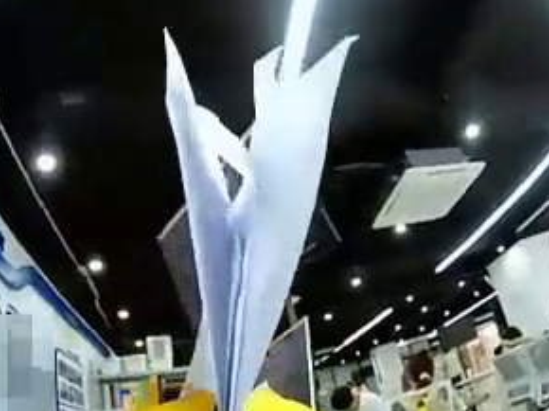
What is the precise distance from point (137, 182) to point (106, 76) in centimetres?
105.4

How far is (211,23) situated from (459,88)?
2041 mm

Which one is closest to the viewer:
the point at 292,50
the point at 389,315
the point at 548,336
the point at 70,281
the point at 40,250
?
the point at 292,50

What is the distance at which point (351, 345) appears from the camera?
16.502 ft

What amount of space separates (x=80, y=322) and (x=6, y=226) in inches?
73.00

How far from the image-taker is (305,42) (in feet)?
6.309

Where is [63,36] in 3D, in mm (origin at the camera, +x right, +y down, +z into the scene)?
(-1219, -1018, 1965)

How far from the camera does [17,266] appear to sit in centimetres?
267.7

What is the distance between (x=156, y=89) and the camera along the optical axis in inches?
96.72

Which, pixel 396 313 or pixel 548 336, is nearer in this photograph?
pixel 548 336

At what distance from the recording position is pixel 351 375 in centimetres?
483.4

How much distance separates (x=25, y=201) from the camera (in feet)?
9.543

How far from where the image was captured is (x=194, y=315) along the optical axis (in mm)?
1152

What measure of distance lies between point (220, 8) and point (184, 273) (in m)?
1.648

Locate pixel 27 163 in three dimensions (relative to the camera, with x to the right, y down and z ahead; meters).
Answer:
(-1.882, -0.334, 2.623)

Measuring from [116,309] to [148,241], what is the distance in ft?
5.465

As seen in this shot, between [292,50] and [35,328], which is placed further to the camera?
[35,328]

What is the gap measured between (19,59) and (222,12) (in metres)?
1.290

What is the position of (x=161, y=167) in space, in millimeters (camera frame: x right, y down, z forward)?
(-882, -302, 3036)

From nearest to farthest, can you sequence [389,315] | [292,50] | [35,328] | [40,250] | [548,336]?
[292,50], [548,336], [35,328], [40,250], [389,315]

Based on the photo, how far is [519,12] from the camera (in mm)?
2357

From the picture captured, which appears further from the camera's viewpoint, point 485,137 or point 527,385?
point 485,137

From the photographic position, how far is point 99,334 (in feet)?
15.462
